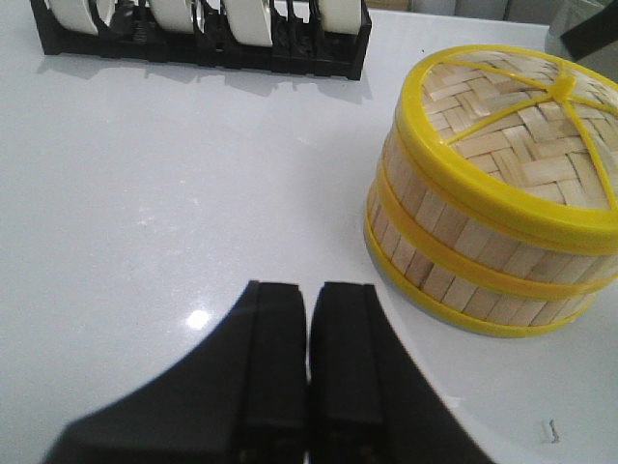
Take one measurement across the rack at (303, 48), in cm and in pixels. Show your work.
True span ≈ 40.3 cm
Opposite edges: (41, 40), (368, 40)
Span in pixels = 368 − 41 = 327 px
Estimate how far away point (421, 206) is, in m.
0.349
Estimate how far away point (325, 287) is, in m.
0.111
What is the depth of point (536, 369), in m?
0.373
